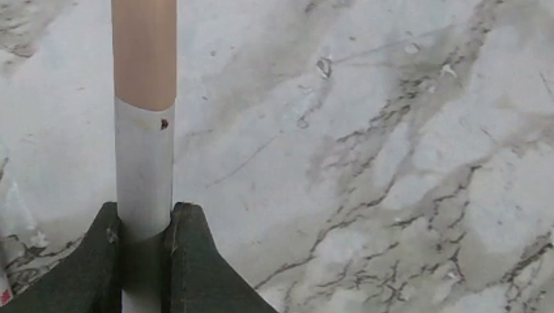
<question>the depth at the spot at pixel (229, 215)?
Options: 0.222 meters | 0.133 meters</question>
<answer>0.222 meters</answer>
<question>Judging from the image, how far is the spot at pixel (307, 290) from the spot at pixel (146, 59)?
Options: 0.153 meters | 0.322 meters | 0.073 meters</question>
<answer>0.153 meters</answer>
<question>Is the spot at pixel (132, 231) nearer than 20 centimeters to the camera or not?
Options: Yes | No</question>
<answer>Yes</answer>
